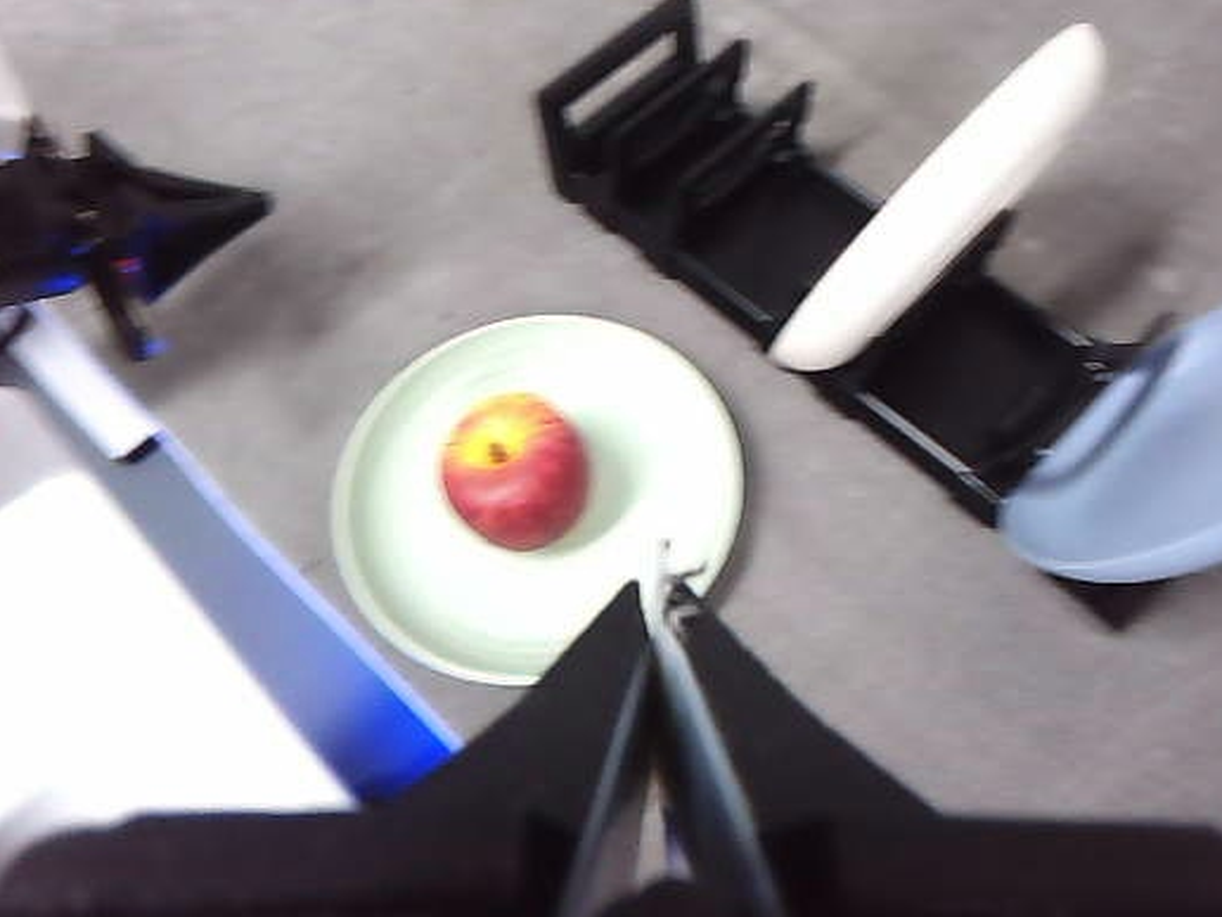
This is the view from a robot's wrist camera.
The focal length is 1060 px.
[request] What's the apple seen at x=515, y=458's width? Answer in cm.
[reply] 7.1 centimetres
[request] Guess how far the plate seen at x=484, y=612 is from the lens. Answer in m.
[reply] 0.515 metres
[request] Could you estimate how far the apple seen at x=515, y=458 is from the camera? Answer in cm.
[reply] 49.2 centimetres
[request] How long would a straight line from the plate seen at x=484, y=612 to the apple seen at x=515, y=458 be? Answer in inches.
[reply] 3.2 inches
